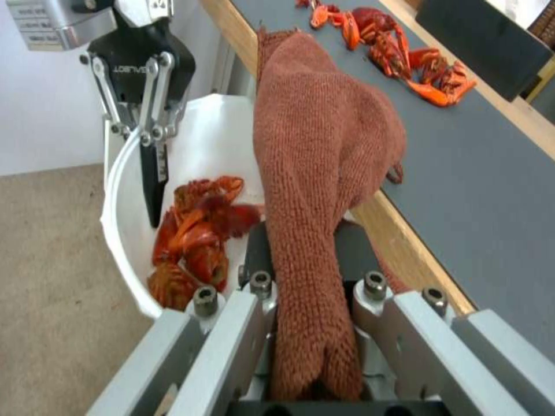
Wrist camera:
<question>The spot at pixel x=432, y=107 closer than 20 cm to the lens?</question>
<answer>No</answer>
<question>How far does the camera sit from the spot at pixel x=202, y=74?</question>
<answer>116.7 cm</answer>
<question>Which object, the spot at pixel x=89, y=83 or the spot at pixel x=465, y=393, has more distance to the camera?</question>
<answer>The spot at pixel x=89, y=83</answer>
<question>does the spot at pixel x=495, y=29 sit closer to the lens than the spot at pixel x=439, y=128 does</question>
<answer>No</answer>
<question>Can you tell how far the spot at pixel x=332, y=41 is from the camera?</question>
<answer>31.1 cm</answer>
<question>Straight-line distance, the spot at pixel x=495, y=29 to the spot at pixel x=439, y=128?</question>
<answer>40.3 cm</answer>
